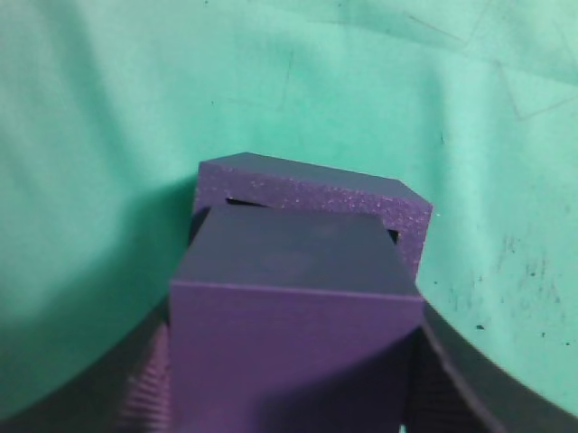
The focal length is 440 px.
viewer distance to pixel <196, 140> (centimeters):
22.9
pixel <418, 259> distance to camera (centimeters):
15.5
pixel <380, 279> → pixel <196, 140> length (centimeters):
15.3
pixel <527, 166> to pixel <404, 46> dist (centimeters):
8.3
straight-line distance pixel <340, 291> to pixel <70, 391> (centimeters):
5.2
